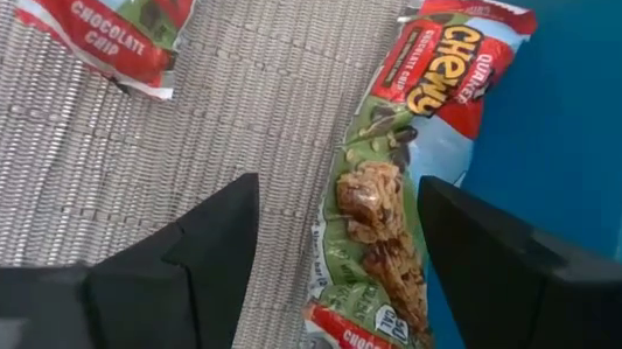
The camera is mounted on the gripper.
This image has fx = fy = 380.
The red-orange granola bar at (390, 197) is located 17 mm from the end effector's fingertips.
